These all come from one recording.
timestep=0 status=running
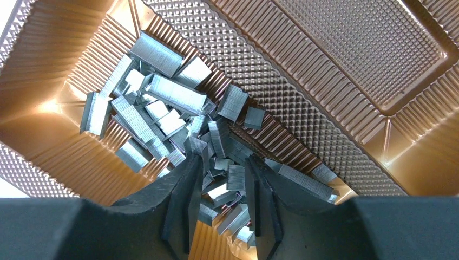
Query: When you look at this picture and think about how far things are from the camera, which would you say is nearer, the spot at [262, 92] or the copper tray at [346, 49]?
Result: The spot at [262, 92]
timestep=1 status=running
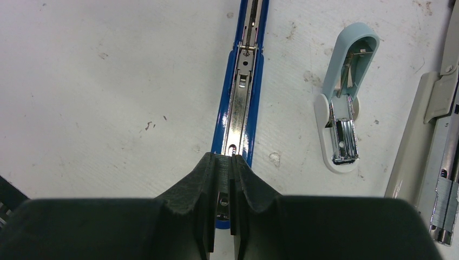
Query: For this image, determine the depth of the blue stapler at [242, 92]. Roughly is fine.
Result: 7 in
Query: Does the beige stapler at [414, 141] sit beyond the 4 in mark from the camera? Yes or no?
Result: Yes
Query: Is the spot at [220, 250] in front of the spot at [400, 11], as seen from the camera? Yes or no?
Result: Yes
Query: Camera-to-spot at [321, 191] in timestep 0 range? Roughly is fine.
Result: 6 in
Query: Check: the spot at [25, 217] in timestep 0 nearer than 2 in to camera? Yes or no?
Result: Yes
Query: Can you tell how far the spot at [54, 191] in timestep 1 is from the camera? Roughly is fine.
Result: 8 in
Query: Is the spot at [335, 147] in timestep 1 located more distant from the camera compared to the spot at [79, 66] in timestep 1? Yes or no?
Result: No
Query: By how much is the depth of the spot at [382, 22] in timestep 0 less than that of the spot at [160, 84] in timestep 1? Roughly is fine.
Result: 4 in
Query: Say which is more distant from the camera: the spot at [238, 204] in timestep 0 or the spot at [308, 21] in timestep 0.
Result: The spot at [238, 204] in timestep 0
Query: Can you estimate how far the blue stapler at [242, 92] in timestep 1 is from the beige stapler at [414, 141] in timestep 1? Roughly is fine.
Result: 6 in
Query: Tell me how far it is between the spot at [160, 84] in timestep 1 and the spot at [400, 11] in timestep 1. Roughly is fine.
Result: 9 in
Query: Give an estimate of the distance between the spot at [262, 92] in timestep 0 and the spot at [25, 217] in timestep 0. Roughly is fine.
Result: 3 in
